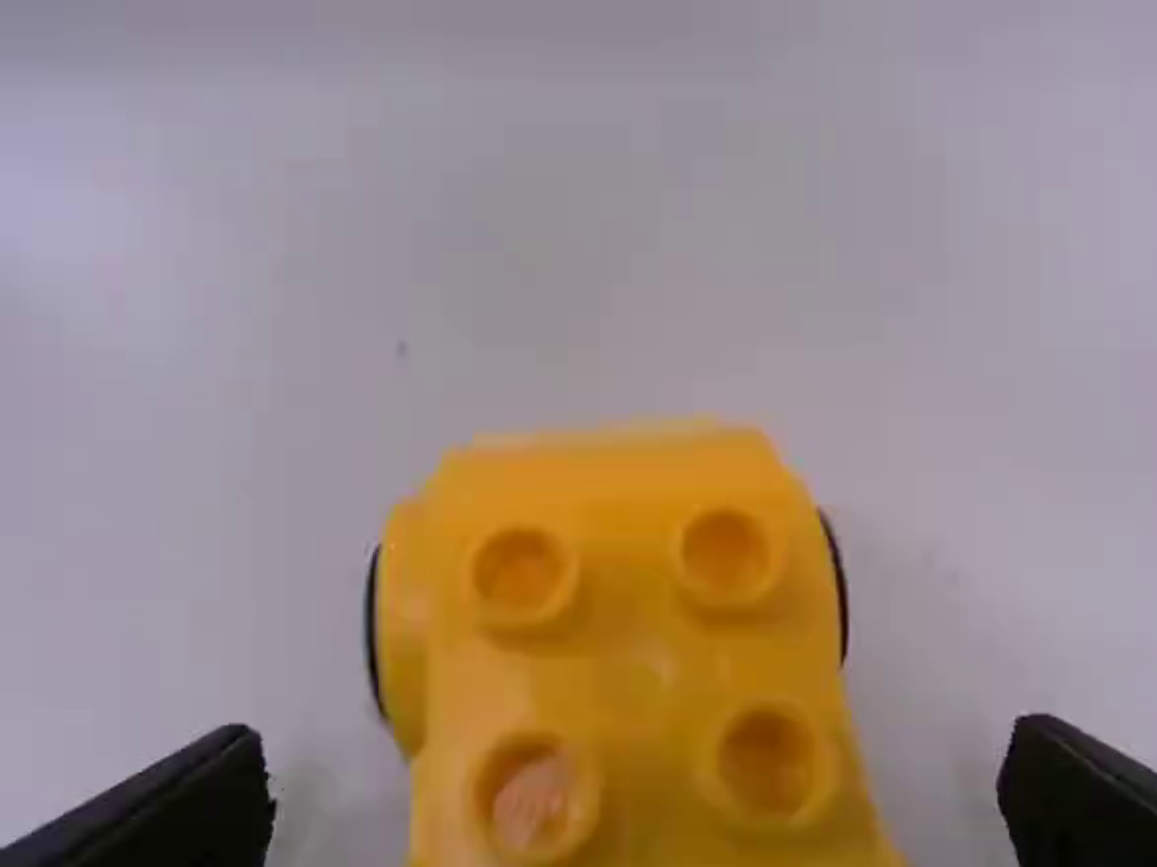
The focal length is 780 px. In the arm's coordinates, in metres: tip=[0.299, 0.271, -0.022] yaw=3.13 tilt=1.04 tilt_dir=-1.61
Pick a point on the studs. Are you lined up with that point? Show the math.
Studs: at (769, 757)
Going straight down, the gripper lands at: (638, 765)
Offset right in the picture ≈ 0.009 m
Offset up in the picture ≈ -0.008 m
Picture right, in the arm's axes = (cos(yaw), sin(yaw)) = (cos(3.13), sin(3.13)) = (-1.000, 0.012)
Picture up, in the arm's axes = (-sin(yaw), cos(yaw)) = (-0.012, -1.000)
Move = offset right * picture right + offset up * picture up = 0.009 * (-1.000, 0.012) + (-0.008) * (-0.012, -1.000) = (-0.009, 0.008) m
Goal = tip + move = (0.299, 0.271) + (-0.009, 0.008) = (0.290, 0.279) m
Length of the move = sqrt((-0.009)^2 + 0.008^2) = 0.012 m
Lined up (within 0.02 m)? 0.012 < 0.02, so yes
